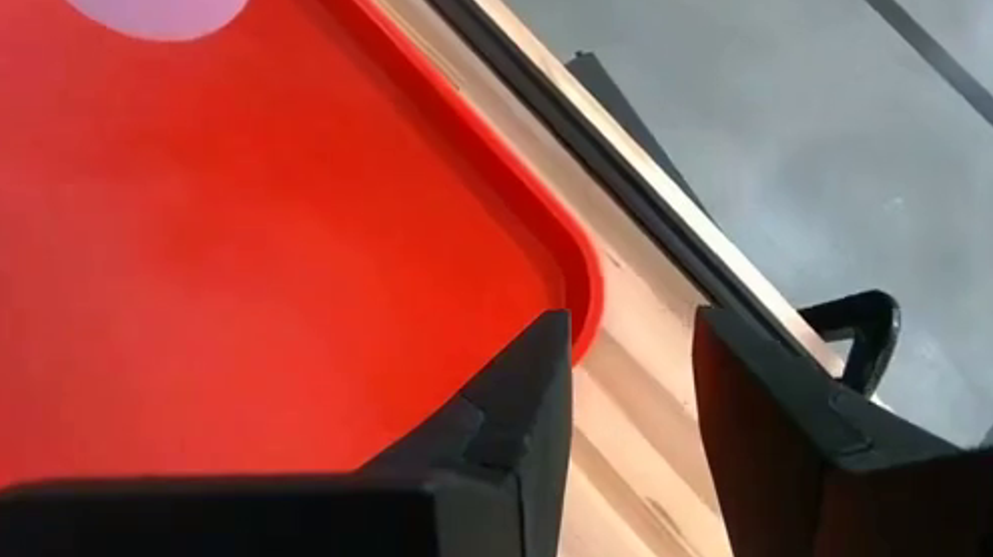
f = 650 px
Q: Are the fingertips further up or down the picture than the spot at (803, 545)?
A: up
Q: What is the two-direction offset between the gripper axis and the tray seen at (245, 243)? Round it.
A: 21 cm to the left; 10 cm down
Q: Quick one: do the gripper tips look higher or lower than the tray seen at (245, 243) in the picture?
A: lower
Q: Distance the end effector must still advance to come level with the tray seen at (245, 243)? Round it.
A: 28 cm
